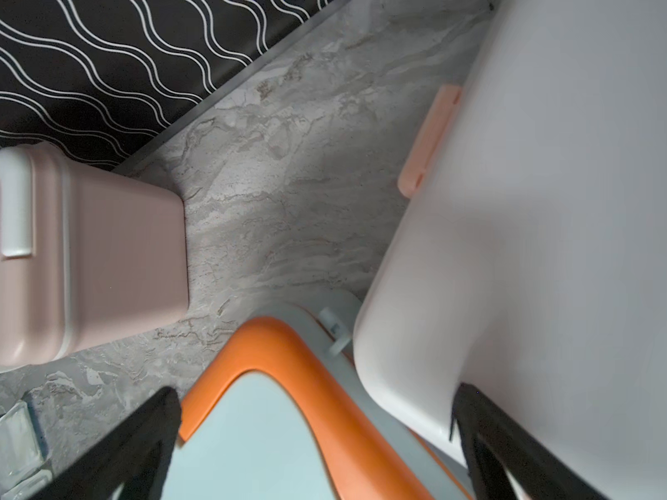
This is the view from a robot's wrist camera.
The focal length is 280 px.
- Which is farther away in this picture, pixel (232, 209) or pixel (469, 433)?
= pixel (232, 209)
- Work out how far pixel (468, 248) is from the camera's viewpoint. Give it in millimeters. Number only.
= 102
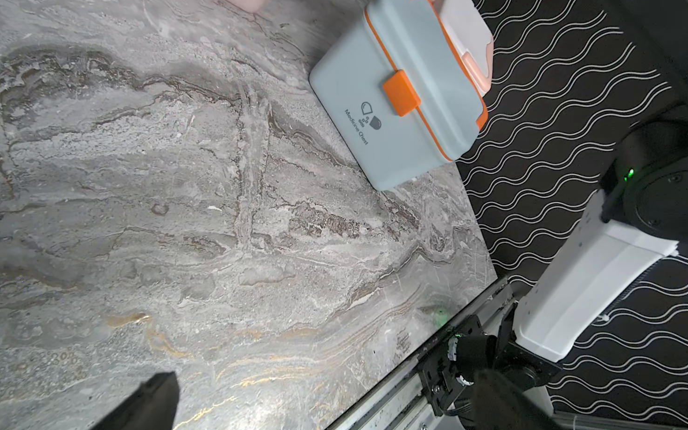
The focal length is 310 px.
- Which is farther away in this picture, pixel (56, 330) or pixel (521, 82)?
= pixel (521, 82)
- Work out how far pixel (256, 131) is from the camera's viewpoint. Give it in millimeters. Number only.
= 380
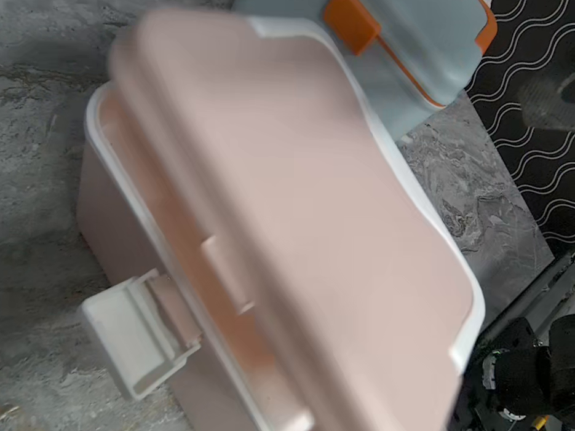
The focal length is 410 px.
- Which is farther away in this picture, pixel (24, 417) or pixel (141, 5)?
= pixel (141, 5)
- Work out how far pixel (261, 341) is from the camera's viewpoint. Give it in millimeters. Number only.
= 178
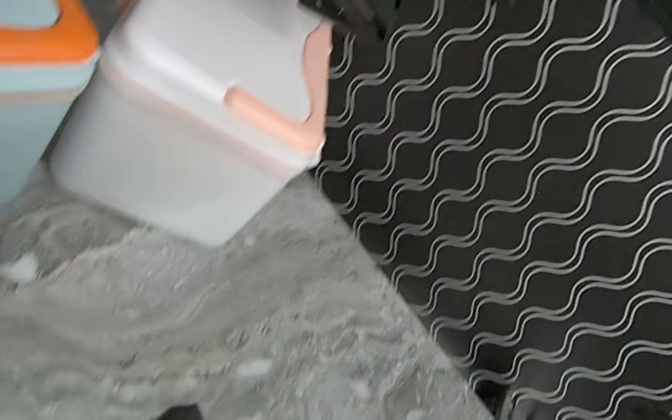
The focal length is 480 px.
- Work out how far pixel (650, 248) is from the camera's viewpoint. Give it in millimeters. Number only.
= 446
